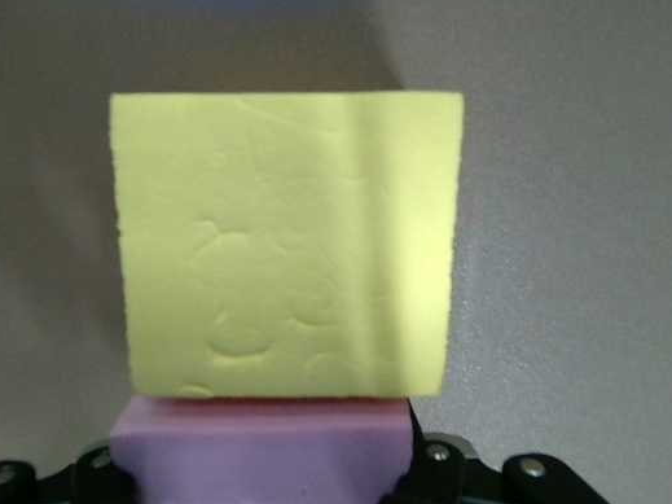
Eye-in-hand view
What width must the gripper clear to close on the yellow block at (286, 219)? ~6.1 centimetres
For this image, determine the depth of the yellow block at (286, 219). ~9.1 centimetres
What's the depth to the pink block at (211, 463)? ~9.9 centimetres
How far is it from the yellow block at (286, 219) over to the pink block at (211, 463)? ~5.2 centimetres
